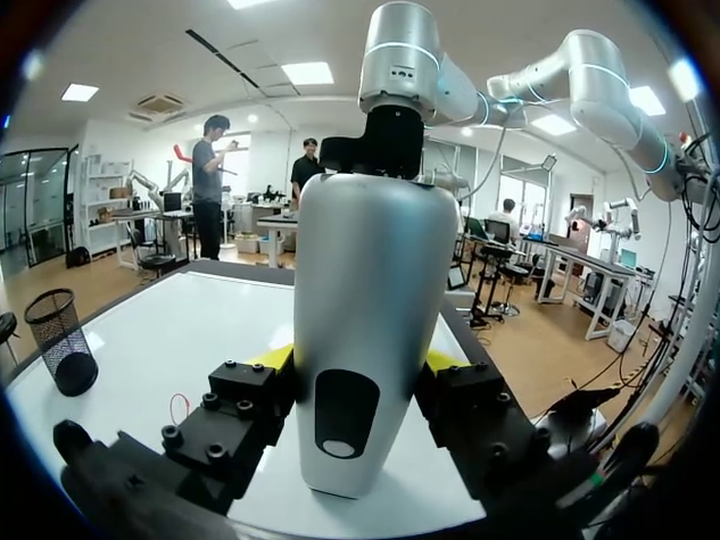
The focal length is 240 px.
depth order the spot at column 474, row 131 vs the spot at column 243, row 133 - farther:
The spot at column 243, row 133.
the spot at column 513, row 194 distance from the spot at column 474, row 131:
2.06 meters.
further back: the spot at column 189, row 391 or the spot at column 247, row 140:
The spot at column 247, row 140.
